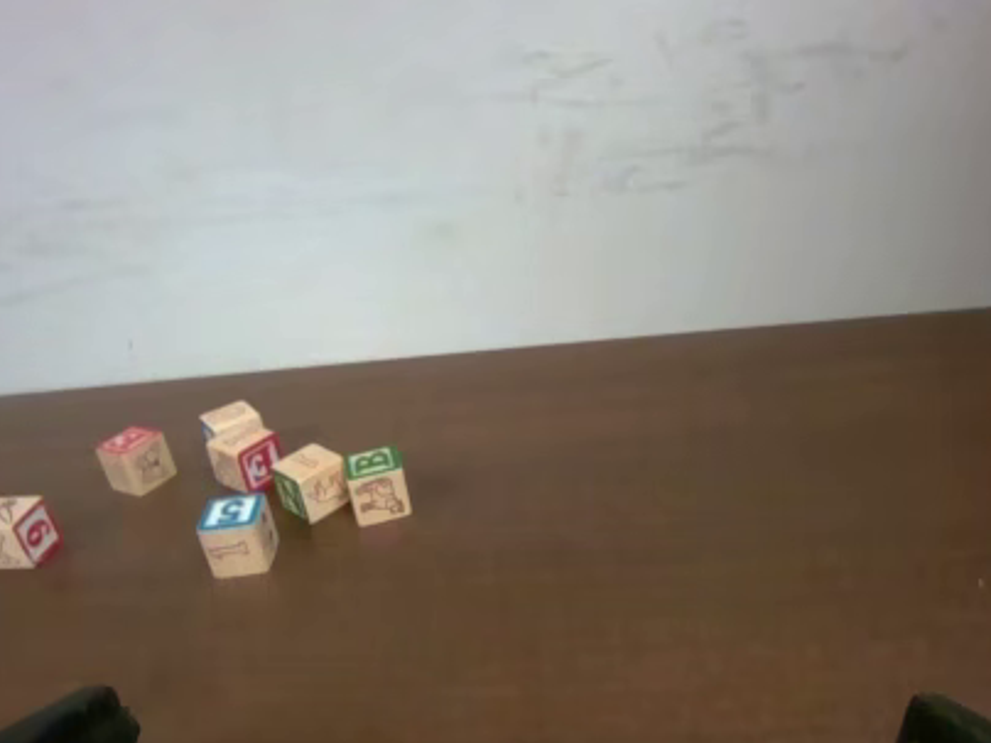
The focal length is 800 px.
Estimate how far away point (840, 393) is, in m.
0.505
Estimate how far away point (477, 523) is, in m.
0.428
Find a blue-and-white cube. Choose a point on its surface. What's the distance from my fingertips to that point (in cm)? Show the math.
Where the fingertips would meet: at (506, 730), depth ≈ 9.5 cm
Blue-and-white cube: at (239, 540), depth ≈ 39.9 cm
Forward = object depth − fingertip depth = 39.9 − 9.5 = 30.4 cm
Right of the fingertips ≈ -13.5 cm
Down from the fingertips ≈ 1.7 cm
Total distance = √(forward² + right² + down²) = √(30.4² + (-13.5)² + 1.7²) = 33.3 cm
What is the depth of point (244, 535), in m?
0.398
